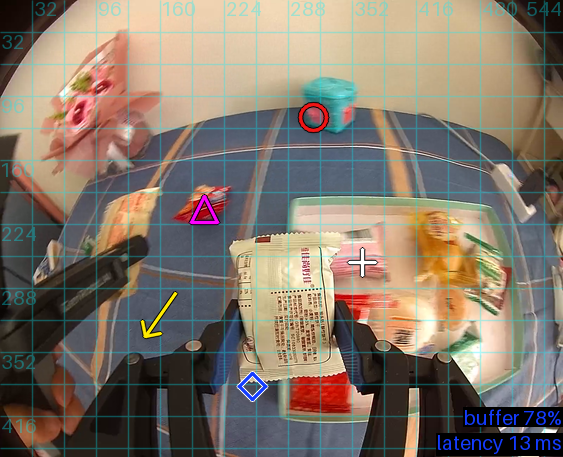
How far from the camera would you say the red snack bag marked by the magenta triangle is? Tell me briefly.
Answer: 24.6 centimetres, roughly.
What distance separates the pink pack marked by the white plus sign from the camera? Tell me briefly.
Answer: About 19.5 centimetres from the camera.
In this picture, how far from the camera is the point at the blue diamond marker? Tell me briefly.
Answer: Around 18.4 centimetres.
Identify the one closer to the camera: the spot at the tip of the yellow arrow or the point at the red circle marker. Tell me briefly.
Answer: Pretty sure it's the spot at the tip of the yellow arrow.
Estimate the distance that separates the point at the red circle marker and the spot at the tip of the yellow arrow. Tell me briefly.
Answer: 43.1 centimetres or so.
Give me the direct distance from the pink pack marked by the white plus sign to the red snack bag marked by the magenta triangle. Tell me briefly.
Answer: Close to 18.8 centimetres.
